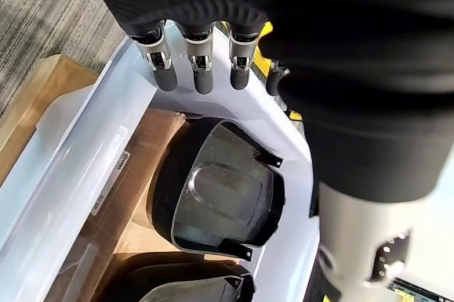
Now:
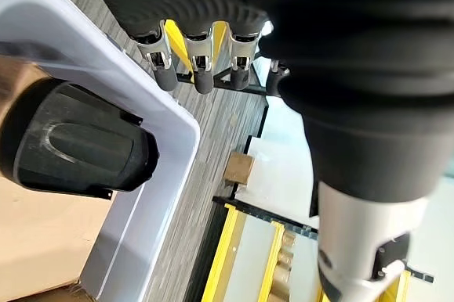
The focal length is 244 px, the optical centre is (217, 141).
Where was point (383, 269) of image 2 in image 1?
on the gripper
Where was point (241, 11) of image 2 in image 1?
on the gripper
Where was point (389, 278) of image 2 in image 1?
on the gripper
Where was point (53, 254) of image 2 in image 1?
out of view
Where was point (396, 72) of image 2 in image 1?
on the gripper
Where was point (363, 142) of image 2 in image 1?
on the gripper
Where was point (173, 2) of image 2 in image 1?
on the gripper
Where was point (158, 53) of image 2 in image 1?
on the gripper
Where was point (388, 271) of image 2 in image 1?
on the gripper
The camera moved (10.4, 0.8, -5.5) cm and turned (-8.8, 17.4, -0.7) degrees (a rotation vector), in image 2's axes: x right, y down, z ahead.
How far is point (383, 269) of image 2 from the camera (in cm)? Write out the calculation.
In image 1: it moves with the camera, so can't triangulate
Depth ≈ 6.9 cm
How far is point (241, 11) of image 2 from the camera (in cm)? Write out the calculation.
In image 1: it moves with the camera, so can't triangulate
Depth ≈ 8.2 cm
